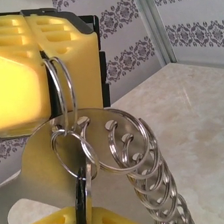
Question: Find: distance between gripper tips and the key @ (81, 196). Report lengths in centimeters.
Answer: I estimate 2.0 centimeters.

